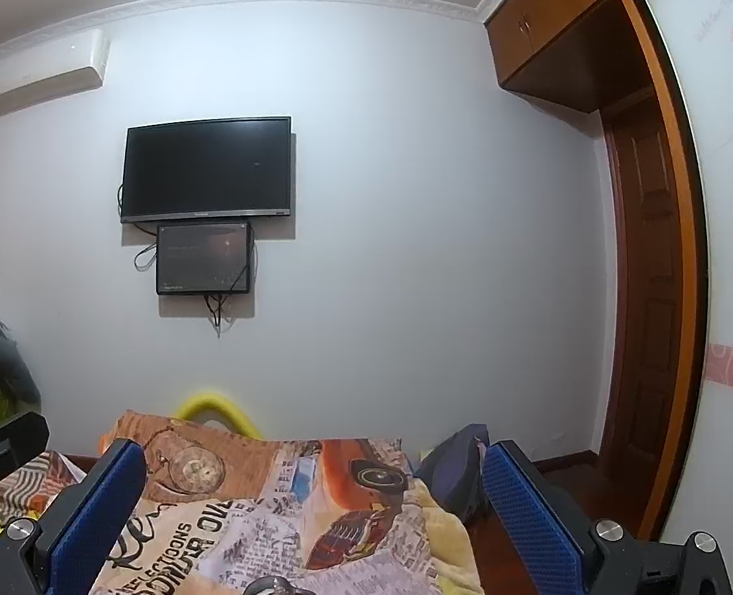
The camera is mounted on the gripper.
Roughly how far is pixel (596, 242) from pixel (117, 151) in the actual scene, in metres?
2.47
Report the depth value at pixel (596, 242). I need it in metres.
1.96
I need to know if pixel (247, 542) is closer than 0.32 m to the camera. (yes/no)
no
